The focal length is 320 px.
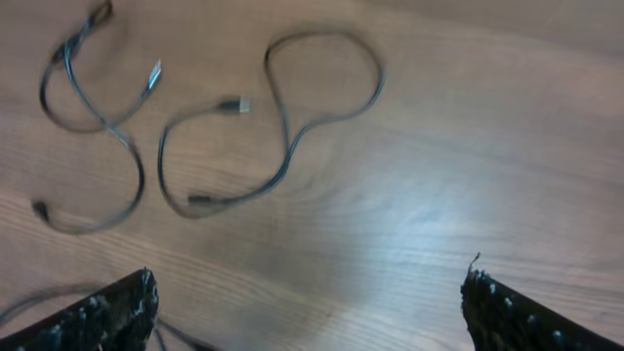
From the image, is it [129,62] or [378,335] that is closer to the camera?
[378,335]

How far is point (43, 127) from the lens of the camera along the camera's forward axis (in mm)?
406

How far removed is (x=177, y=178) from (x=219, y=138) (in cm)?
6.9

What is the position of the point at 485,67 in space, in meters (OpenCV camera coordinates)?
(0.213, -0.135, 0.390)

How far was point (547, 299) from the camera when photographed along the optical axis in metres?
0.331

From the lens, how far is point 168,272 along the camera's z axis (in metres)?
0.359

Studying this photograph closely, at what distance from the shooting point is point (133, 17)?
434 mm

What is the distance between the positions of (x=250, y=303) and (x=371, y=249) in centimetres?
14.7

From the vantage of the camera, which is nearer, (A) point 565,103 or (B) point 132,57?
(A) point 565,103

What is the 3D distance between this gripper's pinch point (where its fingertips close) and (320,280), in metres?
0.266

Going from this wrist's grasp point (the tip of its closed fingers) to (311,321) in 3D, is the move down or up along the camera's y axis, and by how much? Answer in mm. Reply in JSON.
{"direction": "down", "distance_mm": 123}

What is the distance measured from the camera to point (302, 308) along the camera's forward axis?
34.3 centimetres

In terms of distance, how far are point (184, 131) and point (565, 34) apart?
1.604 feet

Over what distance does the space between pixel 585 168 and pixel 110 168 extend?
1.846 ft

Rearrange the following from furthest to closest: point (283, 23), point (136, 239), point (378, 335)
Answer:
point (283, 23), point (136, 239), point (378, 335)

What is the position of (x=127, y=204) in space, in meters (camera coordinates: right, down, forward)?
(-0.223, 0.034, 0.379)

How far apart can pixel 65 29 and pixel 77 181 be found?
0.729ft

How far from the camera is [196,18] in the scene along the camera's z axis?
16.87 inches

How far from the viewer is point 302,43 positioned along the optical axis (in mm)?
411

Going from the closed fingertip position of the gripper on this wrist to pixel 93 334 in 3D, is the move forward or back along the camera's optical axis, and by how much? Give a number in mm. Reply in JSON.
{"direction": "back", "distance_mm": 27}

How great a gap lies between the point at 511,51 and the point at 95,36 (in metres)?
0.550

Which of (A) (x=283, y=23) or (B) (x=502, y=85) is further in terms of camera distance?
(A) (x=283, y=23)

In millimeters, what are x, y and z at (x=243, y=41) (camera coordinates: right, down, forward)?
(-92, -178, 416)

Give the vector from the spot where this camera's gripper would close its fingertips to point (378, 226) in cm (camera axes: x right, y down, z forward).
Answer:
(7.5, 2.3, 26.2)

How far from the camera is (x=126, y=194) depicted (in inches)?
15.00

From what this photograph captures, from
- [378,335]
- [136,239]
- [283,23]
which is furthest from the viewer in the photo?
[283,23]

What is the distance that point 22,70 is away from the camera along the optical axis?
0.426 meters
